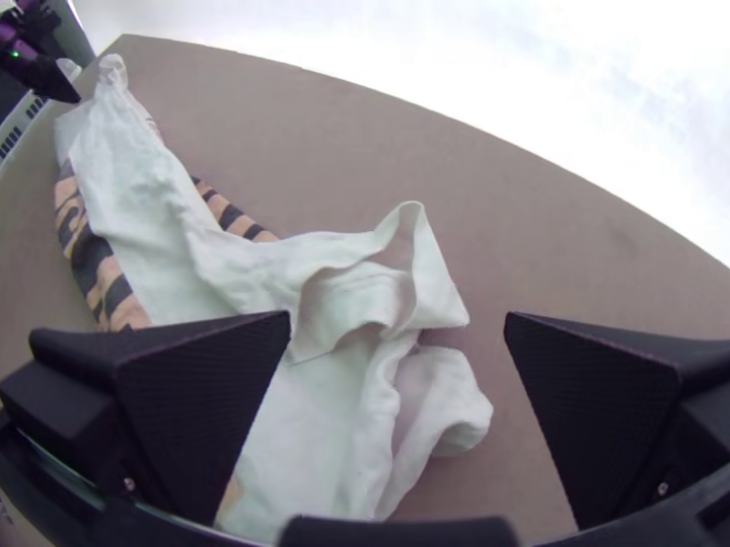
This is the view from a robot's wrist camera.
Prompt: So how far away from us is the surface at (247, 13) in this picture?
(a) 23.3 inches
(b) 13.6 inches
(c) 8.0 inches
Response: (b)

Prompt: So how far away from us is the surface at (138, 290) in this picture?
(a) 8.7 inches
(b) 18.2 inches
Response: (a)

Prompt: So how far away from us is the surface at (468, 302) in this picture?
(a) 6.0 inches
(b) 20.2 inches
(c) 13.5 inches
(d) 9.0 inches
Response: (d)

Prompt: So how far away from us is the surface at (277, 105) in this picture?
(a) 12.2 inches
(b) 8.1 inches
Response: (a)

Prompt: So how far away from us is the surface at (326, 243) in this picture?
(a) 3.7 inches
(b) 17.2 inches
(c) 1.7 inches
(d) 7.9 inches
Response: (d)

